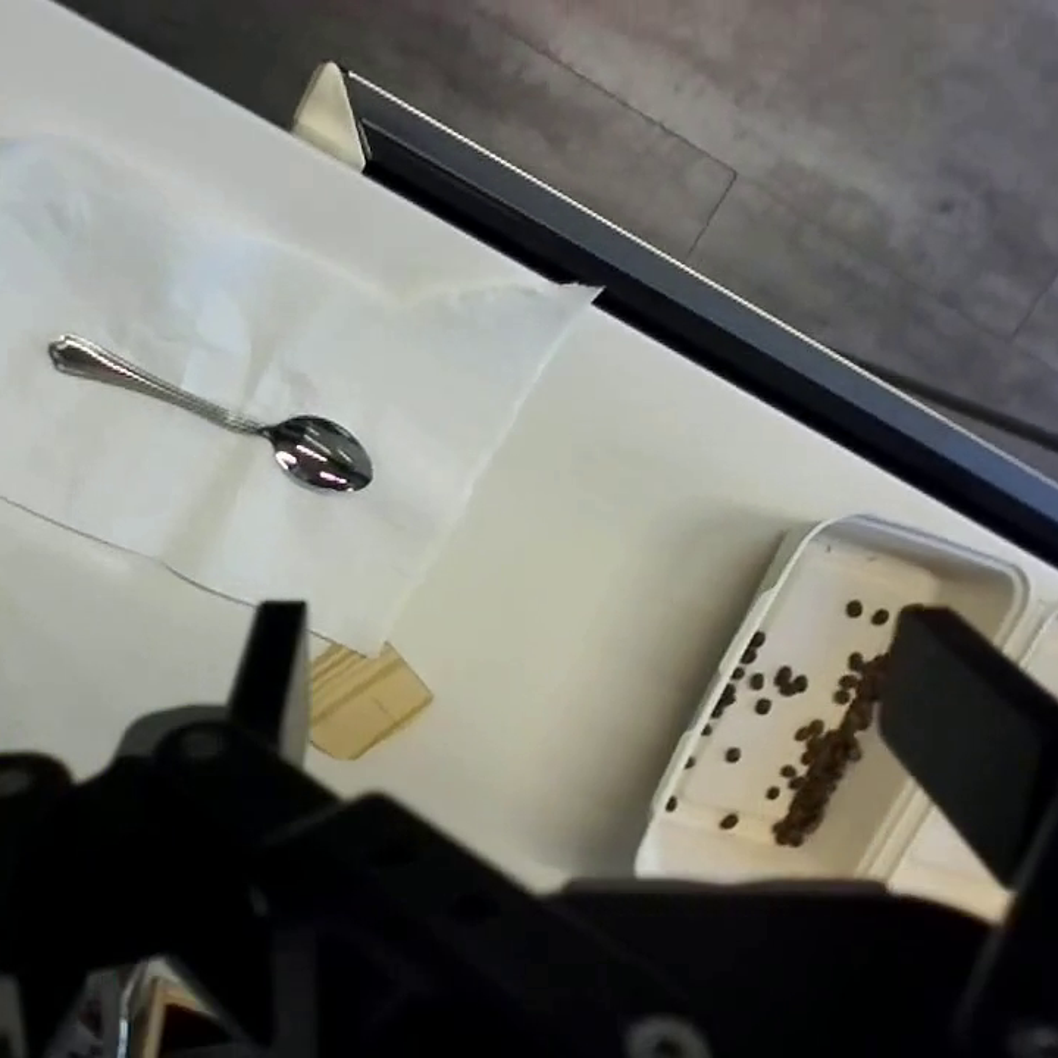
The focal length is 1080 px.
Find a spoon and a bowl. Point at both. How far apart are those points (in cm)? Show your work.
Spoon: at (274, 431), depth: about 54.6 cm
Bowl: at (964, 579), depth: about 58.6 cm
Gap across the image: about 37.9 cm
Depth gap = 58.6 - 54.6 = 4.0 cm
Total distance = sqrt(gap across the image^2 + depth gap^2) = sqrt(37.9^2 + 4.0^2) = 38.1 cm
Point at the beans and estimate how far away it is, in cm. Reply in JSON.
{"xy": [825, 766], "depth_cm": 62.7}
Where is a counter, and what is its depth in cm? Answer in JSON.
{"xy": [589, 617], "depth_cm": 59.9}
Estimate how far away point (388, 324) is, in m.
0.534
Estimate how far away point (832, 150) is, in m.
1.332
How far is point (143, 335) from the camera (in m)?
0.527
